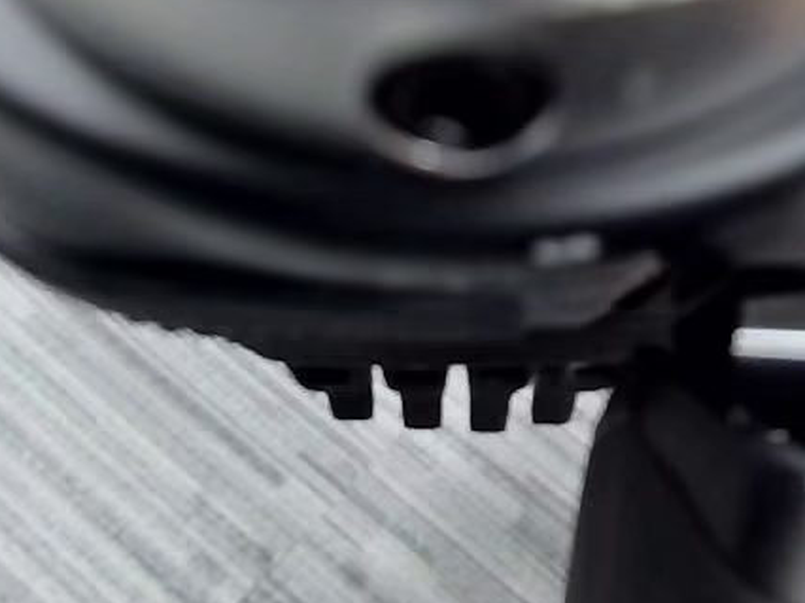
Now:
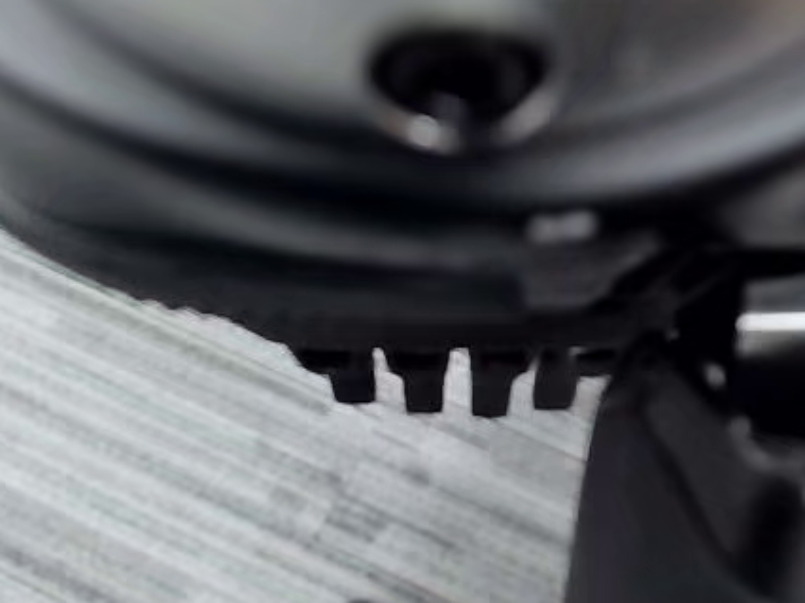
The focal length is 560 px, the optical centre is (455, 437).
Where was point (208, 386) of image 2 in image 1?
[166, 424]
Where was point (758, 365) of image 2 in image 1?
on the gripper
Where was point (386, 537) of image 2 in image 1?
out of view
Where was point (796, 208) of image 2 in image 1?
moved
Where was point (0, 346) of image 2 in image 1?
out of view
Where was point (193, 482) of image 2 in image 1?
[112, 522]
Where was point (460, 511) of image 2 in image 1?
out of view
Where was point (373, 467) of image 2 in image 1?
[311, 555]
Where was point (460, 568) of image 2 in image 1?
out of view
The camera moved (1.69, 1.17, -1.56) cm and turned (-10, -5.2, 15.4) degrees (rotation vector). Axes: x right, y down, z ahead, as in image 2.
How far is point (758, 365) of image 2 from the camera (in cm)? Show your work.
In image 1: it moves with the camera, so can't triangulate
Estimated depth ~ 4.3 cm
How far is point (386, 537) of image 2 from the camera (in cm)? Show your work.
In image 1: out of view, so can't triangulate
Estimated depth ~ 52.6 cm
